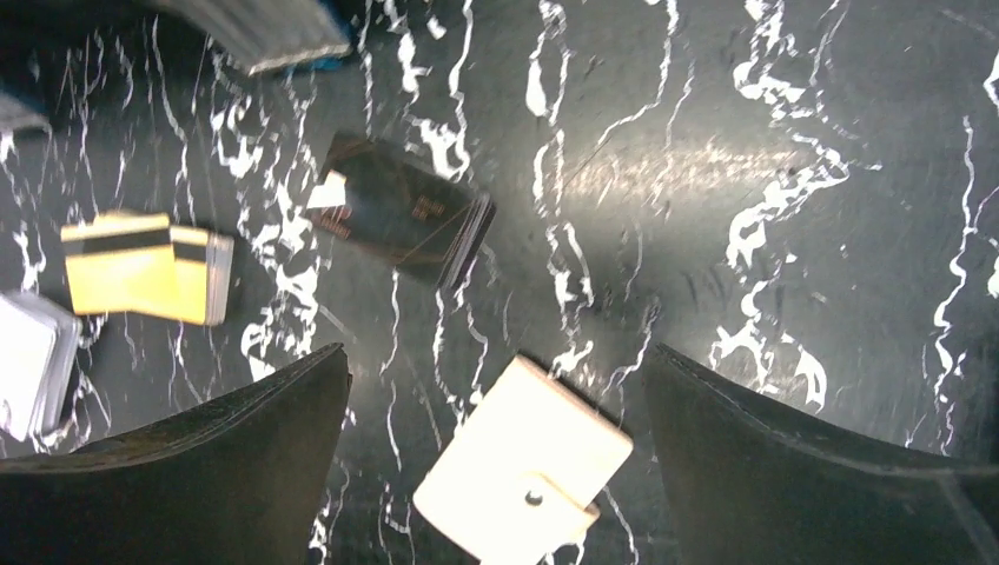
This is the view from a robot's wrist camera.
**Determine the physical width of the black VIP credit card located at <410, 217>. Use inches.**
I'd put it at 2.1 in.

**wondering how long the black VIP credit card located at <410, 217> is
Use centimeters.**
Around 9.4 cm, longest side.

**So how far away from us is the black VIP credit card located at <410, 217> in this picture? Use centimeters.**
Maybe 26.5 cm.

